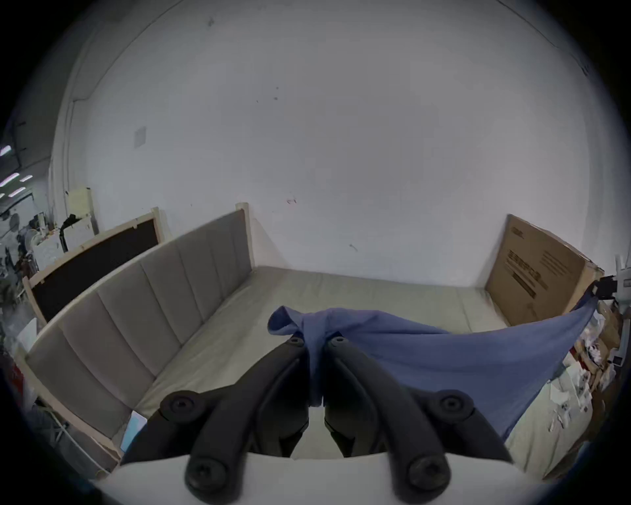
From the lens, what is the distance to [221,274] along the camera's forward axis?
0.775 meters

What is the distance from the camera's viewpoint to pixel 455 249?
0.848 meters

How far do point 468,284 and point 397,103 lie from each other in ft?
3.591

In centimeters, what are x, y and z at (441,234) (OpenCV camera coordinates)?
(66.1, -9.7, 83.6)

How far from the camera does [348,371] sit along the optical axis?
0.069 m

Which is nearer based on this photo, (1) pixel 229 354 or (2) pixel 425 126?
(1) pixel 229 354

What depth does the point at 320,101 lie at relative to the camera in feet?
2.250

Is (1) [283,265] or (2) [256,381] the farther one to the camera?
(1) [283,265]

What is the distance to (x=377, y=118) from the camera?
26.56 inches

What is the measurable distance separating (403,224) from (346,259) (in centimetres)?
35.4

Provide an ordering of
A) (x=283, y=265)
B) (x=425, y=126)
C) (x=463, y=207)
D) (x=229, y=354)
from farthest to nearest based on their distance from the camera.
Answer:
(x=283, y=265), (x=463, y=207), (x=425, y=126), (x=229, y=354)

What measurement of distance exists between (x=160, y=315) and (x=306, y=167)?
86.0 centimetres

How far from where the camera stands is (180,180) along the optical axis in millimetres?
987

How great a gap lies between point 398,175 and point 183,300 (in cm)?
103.4

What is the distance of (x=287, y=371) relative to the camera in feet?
0.230

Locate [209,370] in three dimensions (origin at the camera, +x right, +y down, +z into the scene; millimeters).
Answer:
(-343, 377, 465)

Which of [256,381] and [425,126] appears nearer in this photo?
[256,381]

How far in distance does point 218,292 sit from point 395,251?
0.888m

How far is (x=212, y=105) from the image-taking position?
2.448 feet

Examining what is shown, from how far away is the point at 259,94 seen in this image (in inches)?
27.66

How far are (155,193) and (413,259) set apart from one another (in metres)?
1.871

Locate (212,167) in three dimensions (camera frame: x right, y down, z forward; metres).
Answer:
(-0.603, -0.501, 0.917)

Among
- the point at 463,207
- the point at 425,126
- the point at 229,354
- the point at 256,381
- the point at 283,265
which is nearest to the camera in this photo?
the point at 256,381
